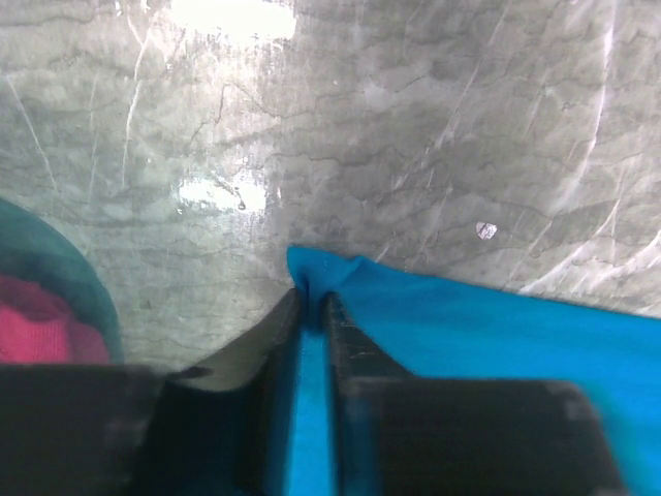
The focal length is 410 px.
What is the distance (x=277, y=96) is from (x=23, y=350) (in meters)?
0.12

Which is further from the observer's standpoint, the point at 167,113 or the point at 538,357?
the point at 538,357

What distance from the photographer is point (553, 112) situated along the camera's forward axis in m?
0.12

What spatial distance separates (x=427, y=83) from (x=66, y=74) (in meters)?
0.11

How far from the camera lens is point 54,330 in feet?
0.44

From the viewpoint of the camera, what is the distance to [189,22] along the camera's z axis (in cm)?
11.0

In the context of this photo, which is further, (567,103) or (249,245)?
(249,245)

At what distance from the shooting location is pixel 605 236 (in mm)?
138

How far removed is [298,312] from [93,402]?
3.77 inches

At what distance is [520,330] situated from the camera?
154mm

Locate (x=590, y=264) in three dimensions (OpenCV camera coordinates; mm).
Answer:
(94, 5, 144)

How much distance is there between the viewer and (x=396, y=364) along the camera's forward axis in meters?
0.08

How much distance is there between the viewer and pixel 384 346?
16.2 cm

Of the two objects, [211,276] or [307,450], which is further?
[307,450]

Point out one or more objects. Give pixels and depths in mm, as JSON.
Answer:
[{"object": "teal cloth", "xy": [496, 331], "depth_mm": 155}]

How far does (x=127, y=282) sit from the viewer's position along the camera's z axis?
151mm

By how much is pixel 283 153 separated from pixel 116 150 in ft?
0.17

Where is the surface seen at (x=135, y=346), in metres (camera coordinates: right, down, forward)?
(-0.080, 0.040, 0.166)
